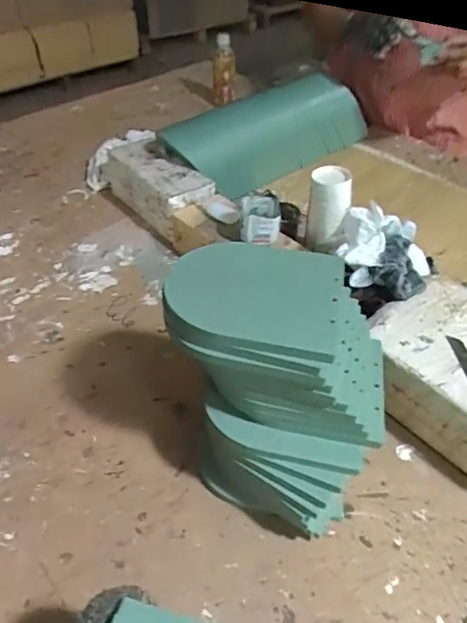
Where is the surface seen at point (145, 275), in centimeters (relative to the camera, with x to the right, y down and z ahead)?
(-15.2, -6.2, 85.3)

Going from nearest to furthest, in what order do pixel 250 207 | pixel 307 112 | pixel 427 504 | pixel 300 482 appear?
pixel 300 482
pixel 427 504
pixel 250 207
pixel 307 112

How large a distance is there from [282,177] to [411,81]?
0.335m

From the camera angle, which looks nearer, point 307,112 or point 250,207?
point 250,207

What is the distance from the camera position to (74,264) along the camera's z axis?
2.894 feet

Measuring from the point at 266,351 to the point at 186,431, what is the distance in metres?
0.240

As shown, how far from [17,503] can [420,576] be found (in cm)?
44.6

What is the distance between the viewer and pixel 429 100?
43.14 inches

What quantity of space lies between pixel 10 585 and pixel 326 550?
32.6 centimetres

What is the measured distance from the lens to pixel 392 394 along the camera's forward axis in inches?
24.65

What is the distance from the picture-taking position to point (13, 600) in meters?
0.482

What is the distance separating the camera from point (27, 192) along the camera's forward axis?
1068 mm

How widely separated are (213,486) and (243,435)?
114mm

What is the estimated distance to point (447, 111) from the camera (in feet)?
3.724

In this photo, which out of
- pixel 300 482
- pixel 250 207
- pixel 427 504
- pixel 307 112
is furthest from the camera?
pixel 307 112

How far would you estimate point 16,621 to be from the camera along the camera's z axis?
0.472 m

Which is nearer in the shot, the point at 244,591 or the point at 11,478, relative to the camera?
the point at 244,591

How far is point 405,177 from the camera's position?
3.462 ft

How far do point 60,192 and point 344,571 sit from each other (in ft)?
2.924

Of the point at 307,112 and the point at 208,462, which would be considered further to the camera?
the point at 307,112

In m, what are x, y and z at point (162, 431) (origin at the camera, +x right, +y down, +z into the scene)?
(-0.092, 0.155, 0.638)

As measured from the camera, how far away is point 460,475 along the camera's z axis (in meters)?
0.610

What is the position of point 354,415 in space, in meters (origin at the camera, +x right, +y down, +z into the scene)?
(0.116, 0.100, 0.472)
